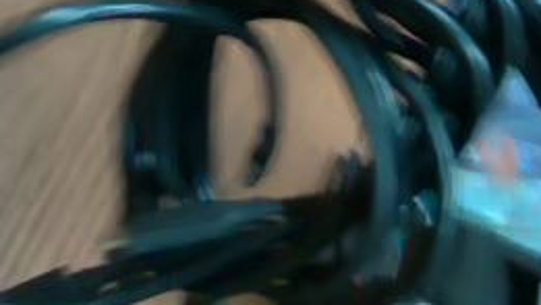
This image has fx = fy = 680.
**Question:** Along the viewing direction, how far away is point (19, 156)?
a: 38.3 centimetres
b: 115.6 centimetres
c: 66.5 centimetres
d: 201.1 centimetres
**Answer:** a

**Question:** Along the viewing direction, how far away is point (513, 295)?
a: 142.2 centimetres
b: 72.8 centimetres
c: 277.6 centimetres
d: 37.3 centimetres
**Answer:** d

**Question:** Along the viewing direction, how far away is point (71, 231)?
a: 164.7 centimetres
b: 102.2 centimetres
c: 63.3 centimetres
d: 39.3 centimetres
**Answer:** d

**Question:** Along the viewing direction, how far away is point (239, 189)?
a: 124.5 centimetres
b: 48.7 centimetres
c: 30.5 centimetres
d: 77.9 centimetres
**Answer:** b

